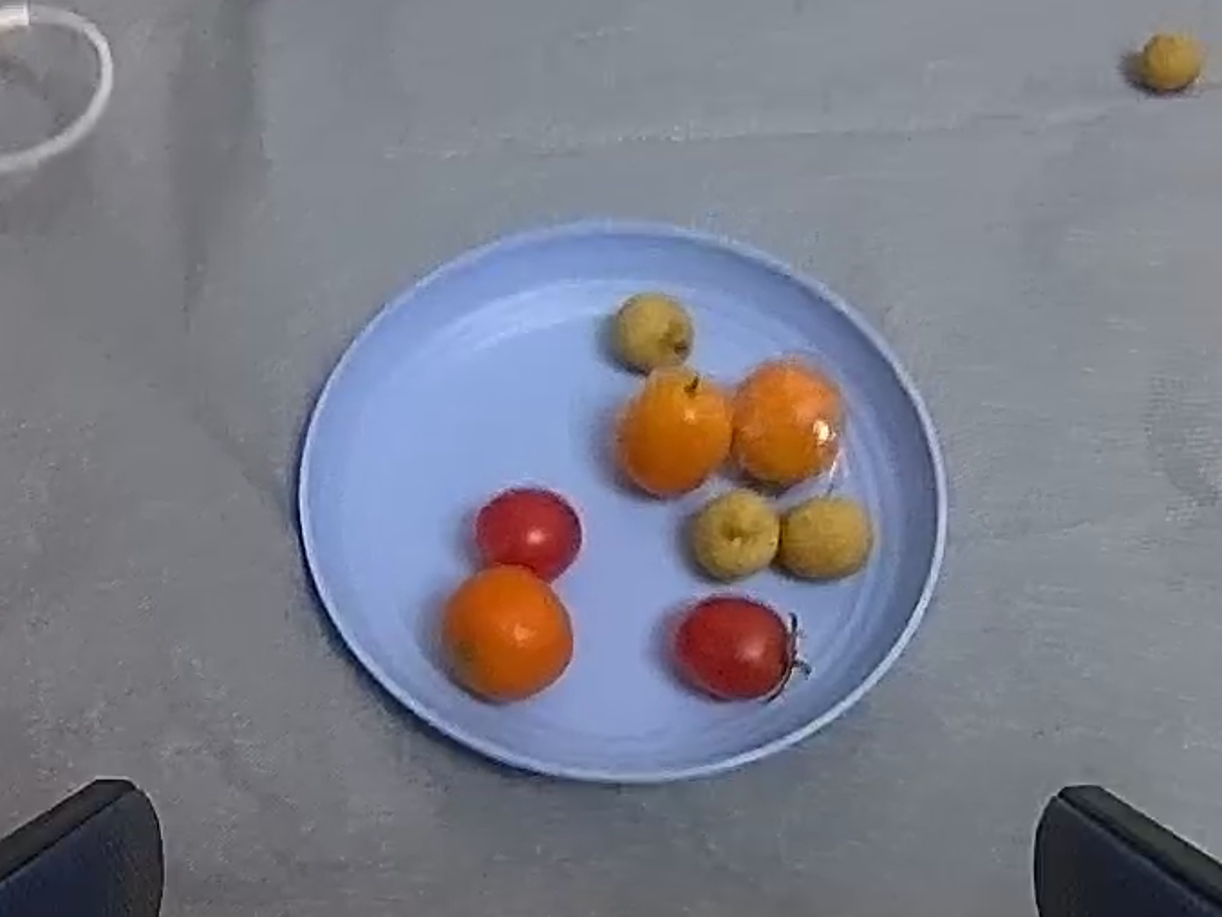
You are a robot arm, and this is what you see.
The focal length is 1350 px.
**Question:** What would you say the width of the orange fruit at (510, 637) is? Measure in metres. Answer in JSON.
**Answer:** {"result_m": 0.037}

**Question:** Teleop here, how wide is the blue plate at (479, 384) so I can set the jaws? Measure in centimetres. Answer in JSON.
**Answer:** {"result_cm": 20.0}

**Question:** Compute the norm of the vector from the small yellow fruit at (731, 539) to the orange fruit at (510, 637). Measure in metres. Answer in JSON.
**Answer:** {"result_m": 0.076}

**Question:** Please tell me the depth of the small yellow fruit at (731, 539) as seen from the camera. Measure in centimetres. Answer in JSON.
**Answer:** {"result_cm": 40.5}

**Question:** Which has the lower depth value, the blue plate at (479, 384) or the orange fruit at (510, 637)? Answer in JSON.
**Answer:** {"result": "orange fruit"}

